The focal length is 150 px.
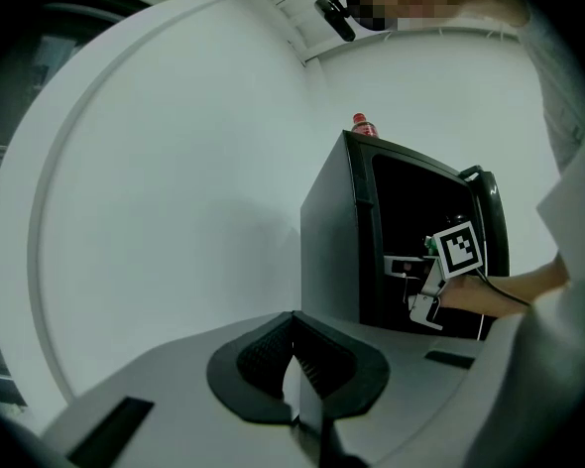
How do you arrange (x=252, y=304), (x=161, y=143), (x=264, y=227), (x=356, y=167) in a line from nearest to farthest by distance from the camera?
1. (x=356, y=167)
2. (x=161, y=143)
3. (x=252, y=304)
4. (x=264, y=227)

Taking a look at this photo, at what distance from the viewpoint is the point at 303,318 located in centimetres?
9.4

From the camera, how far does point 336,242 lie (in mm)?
205

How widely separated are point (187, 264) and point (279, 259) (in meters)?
0.276

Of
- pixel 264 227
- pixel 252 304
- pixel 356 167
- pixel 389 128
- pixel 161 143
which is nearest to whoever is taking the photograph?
pixel 356 167

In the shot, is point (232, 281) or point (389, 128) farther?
point (389, 128)

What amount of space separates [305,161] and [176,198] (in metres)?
0.621

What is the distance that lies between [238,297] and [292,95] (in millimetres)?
1022

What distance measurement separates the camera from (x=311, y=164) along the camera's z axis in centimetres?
75.5

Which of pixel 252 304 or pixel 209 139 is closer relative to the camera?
pixel 209 139

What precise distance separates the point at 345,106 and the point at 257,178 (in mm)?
943

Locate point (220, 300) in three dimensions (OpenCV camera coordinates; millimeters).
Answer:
(-158, 149, 295)

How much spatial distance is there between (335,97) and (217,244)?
4.155 feet

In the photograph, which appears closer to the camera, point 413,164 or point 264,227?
point 413,164

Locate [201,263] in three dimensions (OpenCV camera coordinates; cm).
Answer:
(-18.2, 5.9, 26.8)

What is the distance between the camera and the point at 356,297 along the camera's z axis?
0.150 meters

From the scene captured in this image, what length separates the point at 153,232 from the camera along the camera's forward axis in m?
0.196

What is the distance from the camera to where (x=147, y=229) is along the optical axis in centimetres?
18.8

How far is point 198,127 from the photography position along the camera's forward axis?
26.4 centimetres

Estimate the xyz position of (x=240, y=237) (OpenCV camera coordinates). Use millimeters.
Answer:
(-128, 9, 356)

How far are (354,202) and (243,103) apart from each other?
0.496m

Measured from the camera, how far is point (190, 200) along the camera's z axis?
25.6 centimetres

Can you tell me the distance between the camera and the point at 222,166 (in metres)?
0.320
